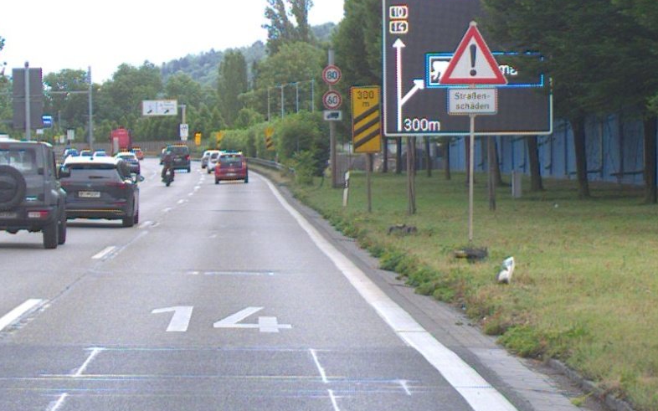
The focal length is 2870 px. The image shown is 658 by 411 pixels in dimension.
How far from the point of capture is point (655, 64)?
5474 centimetres

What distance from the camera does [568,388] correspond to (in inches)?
734

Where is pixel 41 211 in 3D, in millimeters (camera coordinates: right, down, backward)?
(-4399, 92, -43792)

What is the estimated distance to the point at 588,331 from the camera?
21.9 metres

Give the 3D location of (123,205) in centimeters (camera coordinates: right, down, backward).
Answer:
(-414, -1, -5758)

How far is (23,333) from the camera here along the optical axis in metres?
23.1

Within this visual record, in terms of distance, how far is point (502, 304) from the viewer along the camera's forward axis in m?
26.9

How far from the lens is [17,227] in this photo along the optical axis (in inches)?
1736

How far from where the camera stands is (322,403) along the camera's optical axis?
17274 millimetres

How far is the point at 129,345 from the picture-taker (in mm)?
21994

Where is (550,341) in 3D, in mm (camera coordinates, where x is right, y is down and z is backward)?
(1678, 1018, -21770)

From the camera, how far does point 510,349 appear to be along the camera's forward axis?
2209cm
